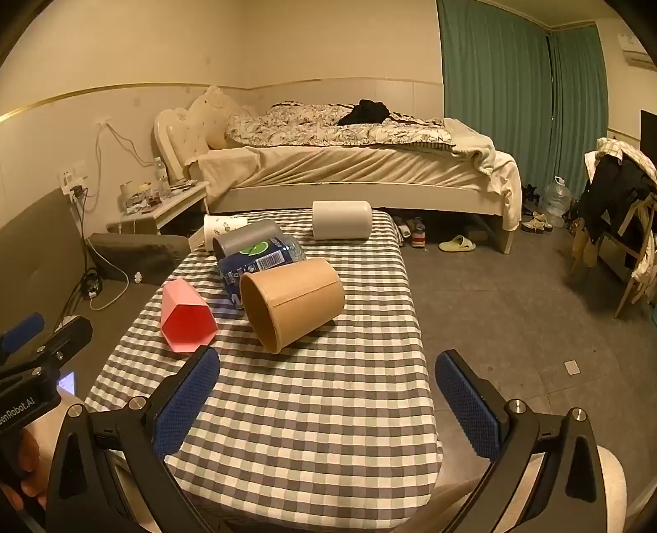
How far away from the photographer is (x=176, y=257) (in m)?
0.710

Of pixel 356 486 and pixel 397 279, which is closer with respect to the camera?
pixel 356 486

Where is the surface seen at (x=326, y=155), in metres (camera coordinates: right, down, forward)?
(-0.011, -0.567, 1.239)

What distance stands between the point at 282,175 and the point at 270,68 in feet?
6.111

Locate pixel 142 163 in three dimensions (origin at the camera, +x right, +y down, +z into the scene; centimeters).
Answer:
(-106.9, -60.2, 112.7)

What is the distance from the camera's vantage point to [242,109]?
2.053 m

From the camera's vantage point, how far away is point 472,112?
7.028ft

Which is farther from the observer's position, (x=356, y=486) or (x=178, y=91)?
(x=178, y=91)

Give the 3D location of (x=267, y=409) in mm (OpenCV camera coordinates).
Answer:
(-56, 132, 209)

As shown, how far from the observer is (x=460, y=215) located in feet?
5.478

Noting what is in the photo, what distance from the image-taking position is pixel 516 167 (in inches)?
43.19

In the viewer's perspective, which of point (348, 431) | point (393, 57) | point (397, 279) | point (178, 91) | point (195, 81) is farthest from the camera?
point (393, 57)

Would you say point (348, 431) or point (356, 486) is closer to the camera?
point (356, 486)

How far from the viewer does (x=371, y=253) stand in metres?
0.428

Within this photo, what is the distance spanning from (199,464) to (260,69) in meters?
3.095

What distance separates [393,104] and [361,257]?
2543mm

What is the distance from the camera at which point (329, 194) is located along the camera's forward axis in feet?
4.334

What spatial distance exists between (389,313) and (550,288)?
1.380 metres

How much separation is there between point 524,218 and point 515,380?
5.486 ft

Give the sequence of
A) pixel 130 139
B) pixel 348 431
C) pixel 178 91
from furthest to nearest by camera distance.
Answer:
1. pixel 178 91
2. pixel 130 139
3. pixel 348 431

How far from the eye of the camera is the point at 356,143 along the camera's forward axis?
122.9 centimetres

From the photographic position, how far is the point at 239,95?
7.026 ft

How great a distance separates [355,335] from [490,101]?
312.3 cm
